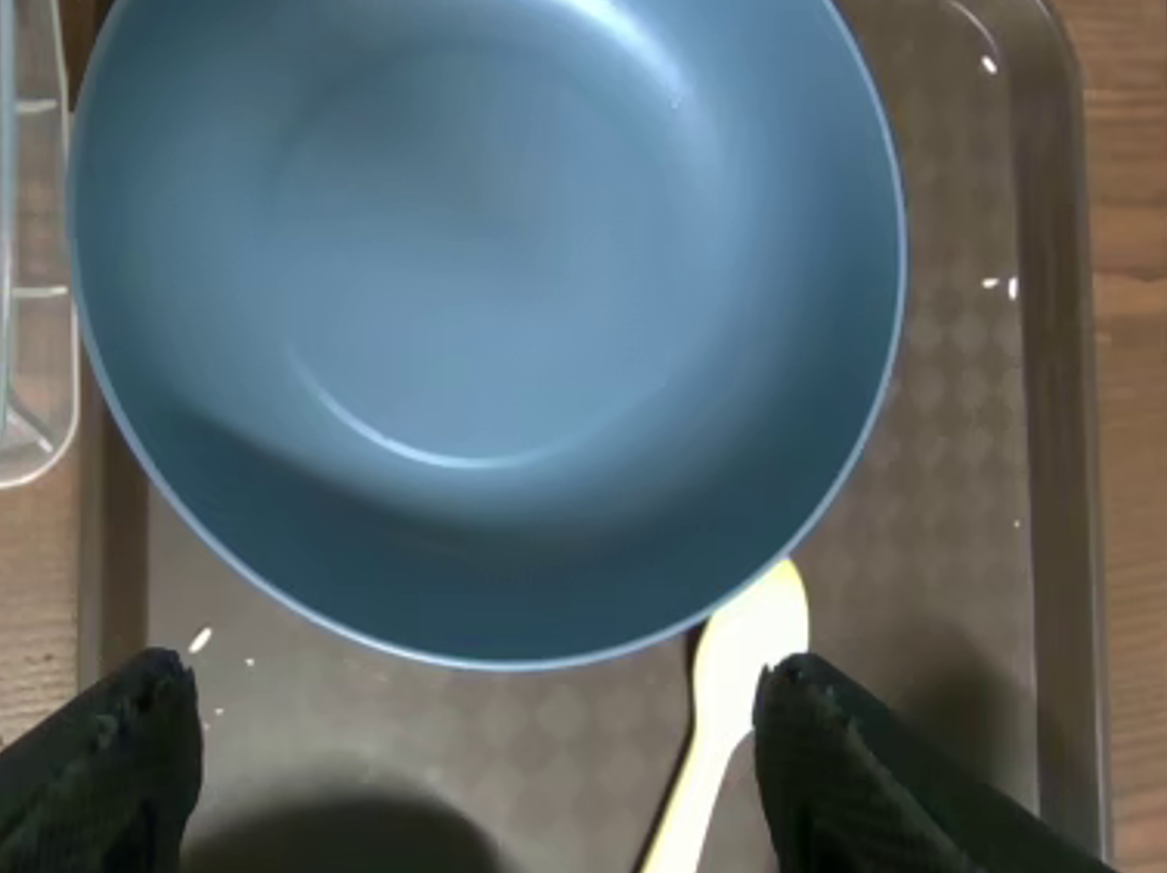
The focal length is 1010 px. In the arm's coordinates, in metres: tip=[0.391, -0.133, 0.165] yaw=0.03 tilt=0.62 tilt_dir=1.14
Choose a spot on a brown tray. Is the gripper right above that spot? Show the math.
Brown tray: at (472, 781)
Going straight down, the gripper lands at: (291, 560)
Offset right in the picture ≈ 0.054 m
Offset up in the picture ≈ -0.065 m
Picture right, in the arm's axes = (cos(yaw), sin(yaw)) = (cos(0.03), sin(0.03)) = (1.000, 0.030)
Picture up, in the arm's axes = (-sin(yaw), cos(yaw)) = (-0.030, 1.000)
Move = offset right * picture right + offset up * picture up = 0.054 * (1.000, 0.030) + (-0.065) * (-0.030, 1.000) = (0.056, -0.063) m
Goal = tip + move = (0.391, -0.133) + (0.056, -0.063) = (0.447, -0.196) m
Distance to move = sqrt(0.056^2 + (-0.063)^2) = 0.084 m
Lined up (within 0.02 m)? 0.084 >= 0.02, so no
